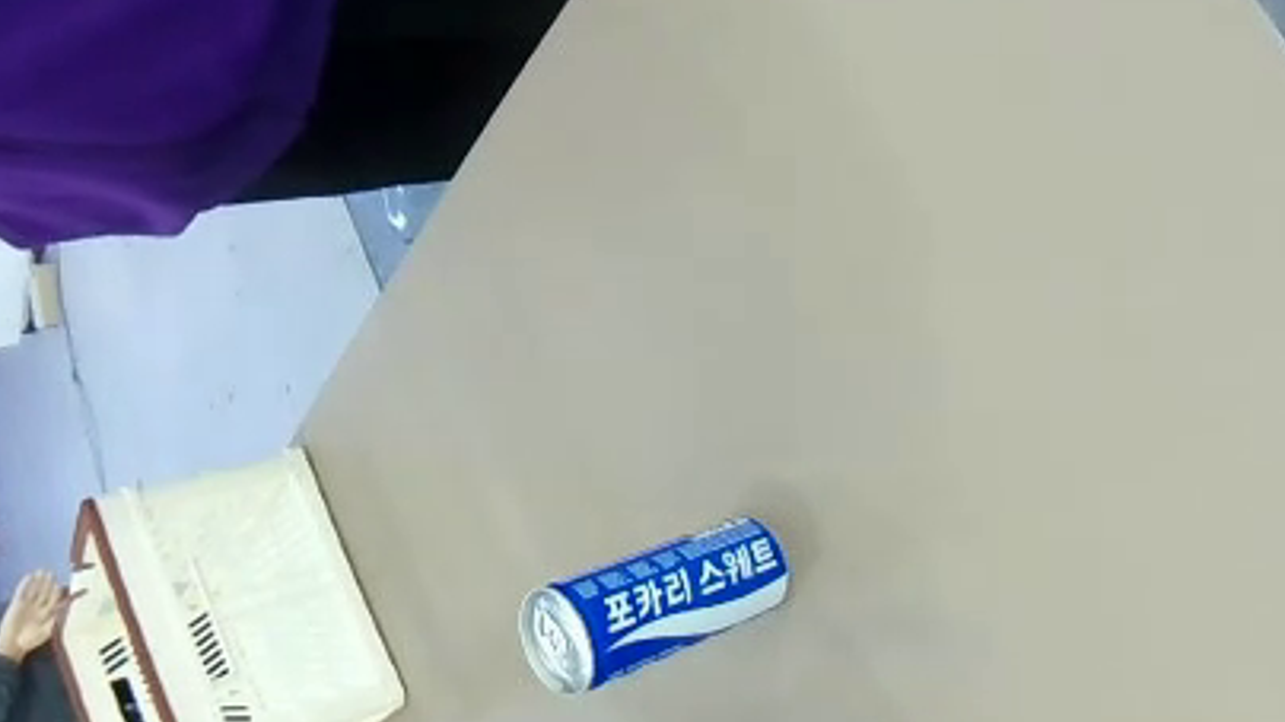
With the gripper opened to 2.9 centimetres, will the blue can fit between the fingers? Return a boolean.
false

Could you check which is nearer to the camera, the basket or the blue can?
the blue can

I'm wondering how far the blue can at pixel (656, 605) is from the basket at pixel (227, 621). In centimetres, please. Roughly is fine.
around 51 centimetres

